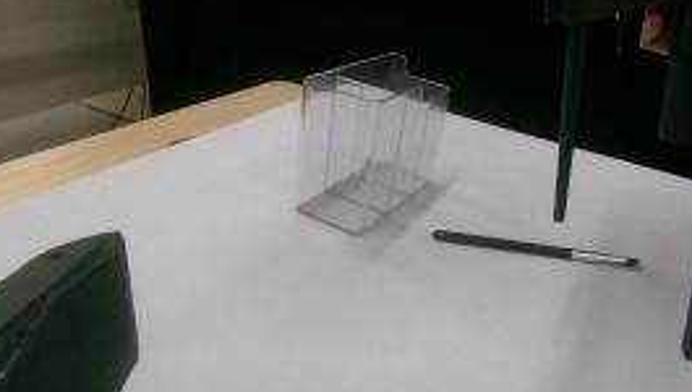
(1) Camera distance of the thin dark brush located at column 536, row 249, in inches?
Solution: 16.1 inches
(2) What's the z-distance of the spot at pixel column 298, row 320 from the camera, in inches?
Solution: 12.6 inches
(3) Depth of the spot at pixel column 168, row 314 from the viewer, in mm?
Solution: 310 millimeters
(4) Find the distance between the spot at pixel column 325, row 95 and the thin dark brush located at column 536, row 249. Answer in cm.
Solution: 18.8 centimeters
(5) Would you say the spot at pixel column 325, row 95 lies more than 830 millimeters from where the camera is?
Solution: no
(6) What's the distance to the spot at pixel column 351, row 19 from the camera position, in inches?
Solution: 47.6 inches
